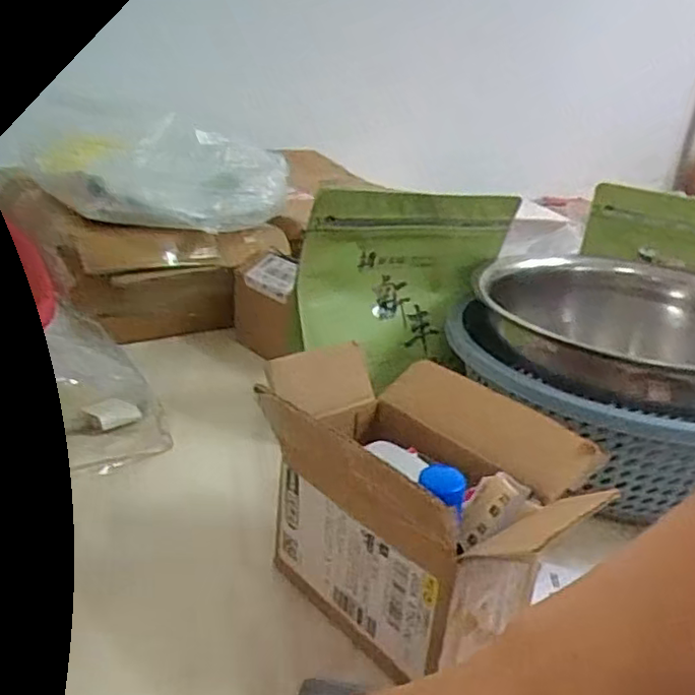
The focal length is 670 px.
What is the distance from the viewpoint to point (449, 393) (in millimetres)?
450

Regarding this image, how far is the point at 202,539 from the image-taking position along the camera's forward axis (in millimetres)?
488

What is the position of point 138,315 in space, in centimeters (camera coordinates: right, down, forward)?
(-22.8, -3.5, 72.9)

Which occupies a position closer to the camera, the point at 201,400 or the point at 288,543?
the point at 288,543

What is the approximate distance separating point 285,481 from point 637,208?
521mm

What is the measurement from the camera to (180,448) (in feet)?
1.866

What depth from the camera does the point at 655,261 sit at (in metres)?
0.720

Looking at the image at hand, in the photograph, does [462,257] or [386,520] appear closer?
[386,520]

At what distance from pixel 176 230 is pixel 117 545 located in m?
0.360

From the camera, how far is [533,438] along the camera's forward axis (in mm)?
405

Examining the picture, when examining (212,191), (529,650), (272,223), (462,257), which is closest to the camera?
(529,650)

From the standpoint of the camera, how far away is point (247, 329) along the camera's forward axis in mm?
772

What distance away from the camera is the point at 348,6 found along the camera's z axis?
64.2 cm

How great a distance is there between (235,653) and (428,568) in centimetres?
14.2

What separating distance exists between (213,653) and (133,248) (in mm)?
449

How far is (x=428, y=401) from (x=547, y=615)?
223mm

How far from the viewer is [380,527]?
0.353m

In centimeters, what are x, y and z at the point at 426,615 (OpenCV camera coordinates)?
(4.1, 13.8, 34.4)

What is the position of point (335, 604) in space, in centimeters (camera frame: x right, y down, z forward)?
(-0.7, 15.5, 40.3)

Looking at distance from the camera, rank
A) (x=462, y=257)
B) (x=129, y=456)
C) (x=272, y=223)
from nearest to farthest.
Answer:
1. (x=129, y=456)
2. (x=462, y=257)
3. (x=272, y=223)

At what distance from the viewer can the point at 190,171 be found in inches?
27.24

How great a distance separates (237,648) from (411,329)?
0.331 metres

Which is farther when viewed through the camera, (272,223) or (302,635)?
(272,223)
